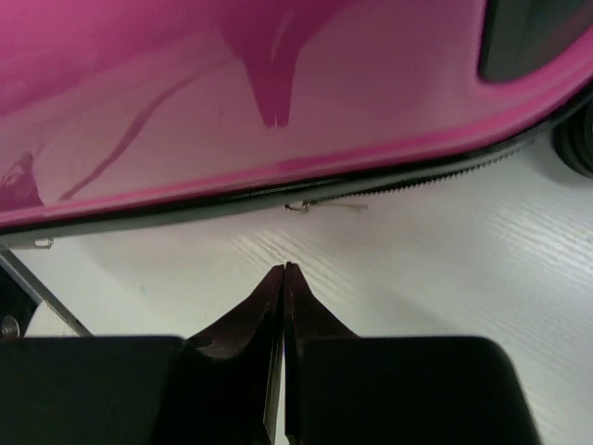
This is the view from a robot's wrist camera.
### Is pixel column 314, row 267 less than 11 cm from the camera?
No.

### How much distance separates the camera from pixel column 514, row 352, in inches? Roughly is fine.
9 in.

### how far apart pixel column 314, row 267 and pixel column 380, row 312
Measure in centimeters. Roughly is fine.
6 cm.

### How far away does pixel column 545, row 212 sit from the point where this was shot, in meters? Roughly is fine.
0.22 m.

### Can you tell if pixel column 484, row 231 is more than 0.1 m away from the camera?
Yes.

